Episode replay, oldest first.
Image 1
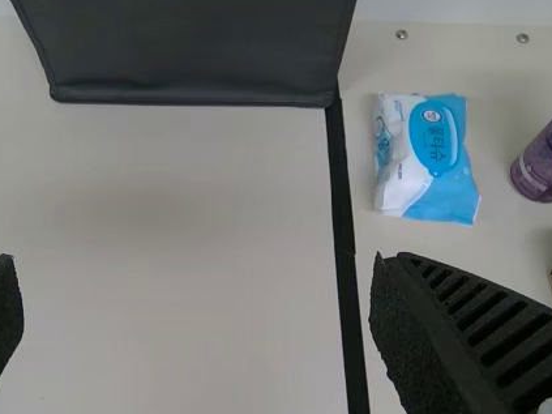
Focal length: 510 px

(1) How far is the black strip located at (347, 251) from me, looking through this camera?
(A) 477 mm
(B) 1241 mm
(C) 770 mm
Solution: A
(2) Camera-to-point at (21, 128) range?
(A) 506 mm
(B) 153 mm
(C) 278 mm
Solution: A
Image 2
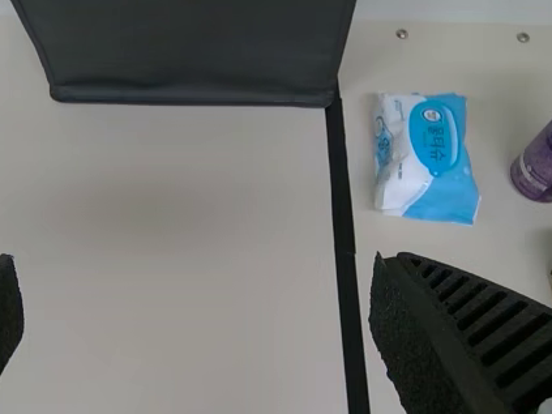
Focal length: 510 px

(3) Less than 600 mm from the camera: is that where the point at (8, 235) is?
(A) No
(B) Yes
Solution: B
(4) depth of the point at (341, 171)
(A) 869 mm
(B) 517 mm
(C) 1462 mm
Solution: B
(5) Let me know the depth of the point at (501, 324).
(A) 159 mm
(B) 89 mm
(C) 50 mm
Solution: B
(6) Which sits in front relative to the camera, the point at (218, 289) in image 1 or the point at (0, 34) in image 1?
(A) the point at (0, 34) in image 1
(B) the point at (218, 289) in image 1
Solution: B
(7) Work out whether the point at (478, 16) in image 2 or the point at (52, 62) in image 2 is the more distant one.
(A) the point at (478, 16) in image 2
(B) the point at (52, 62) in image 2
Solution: A
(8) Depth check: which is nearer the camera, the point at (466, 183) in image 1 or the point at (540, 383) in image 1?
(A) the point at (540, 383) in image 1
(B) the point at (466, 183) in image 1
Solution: A
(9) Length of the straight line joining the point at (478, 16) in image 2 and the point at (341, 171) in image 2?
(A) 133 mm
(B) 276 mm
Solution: B
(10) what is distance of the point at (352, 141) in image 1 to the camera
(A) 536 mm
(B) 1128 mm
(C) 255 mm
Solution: A
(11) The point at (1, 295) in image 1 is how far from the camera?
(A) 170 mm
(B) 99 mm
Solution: B
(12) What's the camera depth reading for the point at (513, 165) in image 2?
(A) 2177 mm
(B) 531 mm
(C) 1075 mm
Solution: B
